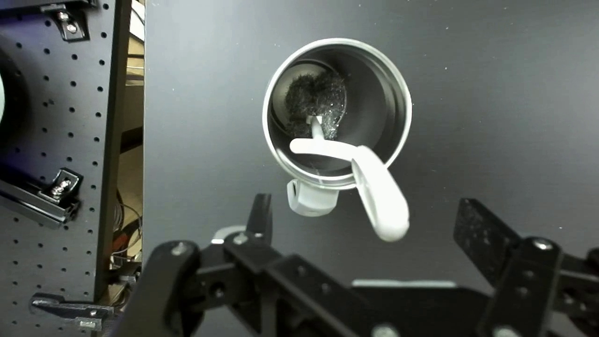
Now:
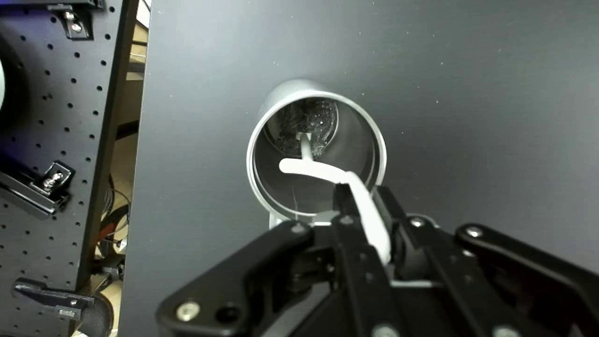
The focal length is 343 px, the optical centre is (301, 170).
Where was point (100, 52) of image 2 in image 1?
[98, 51]
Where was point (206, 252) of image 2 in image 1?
hidden
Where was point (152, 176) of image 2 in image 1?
[162, 174]
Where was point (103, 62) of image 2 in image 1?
[101, 62]
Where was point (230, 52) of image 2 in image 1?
[230, 38]
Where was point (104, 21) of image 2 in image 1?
[99, 20]
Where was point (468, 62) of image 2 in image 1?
[474, 24]
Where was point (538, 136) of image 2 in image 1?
[554, 95]
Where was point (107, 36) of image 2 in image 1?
[103, 35]
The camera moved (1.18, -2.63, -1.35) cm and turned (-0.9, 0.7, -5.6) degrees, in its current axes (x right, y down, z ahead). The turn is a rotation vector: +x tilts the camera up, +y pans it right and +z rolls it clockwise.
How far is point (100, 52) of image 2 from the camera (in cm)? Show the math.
In image 1: (98, 51)
Lens distortion: small
Corrected for the turn = (98, 51) rotated by (0.9, -0.7, 5.6) degrees = (104, 24)
Shift in y = 24 - 52 = -28 px
Pixels from centre = 24 - 170 = -146 px
Depth = (focal length * move down - pixels from centre * move ahead) / shift = (343 * (-2.63) - (-146) * (-1.35)) / (-28) = (-902.09 - 197.1) / (-28) = -1099.19 / (-28) = 39.3 cm
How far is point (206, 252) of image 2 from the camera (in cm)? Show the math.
In image 1: hidden, so can't triangulate
Depth by eye: about 47.3 cm
